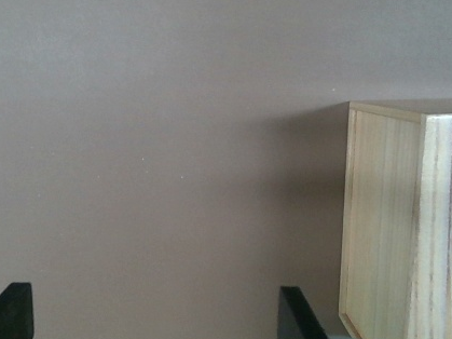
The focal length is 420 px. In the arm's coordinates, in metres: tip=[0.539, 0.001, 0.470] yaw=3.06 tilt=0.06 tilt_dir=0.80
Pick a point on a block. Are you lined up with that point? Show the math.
Block: pixel (432, 280)
Going straight down, the gripper lands at: (188, 150)
Offset right in the picture: about 0.260 m
Offset up in the picture: about -0.113 m
Picture right, in the arm's axes = (cos(yaw), sin(yaw)) = (cos(3.06), sin(3.06)) = (-0.997, 0.082)
Picture up, in the arm's axes = (-sin(yaw), cos(yaw)) = (-0.082, -0.997)
Move = offset right * picture right + offset up * picture up = 0.260 * (-0.997, 0.082) + (-0.113) * (-0.082, -0.997) = (-0.250, 0.134) m
New position = tip + move = (0.539, 0.001) + (-0.250, 0.134) = (0.289, 0.135) m
Distance to move = sqrt((-0.250)^2 + 0.134^2) = 0.284 m
Lined up (within 0.02 m)? 0.284 >= 0.02, so no
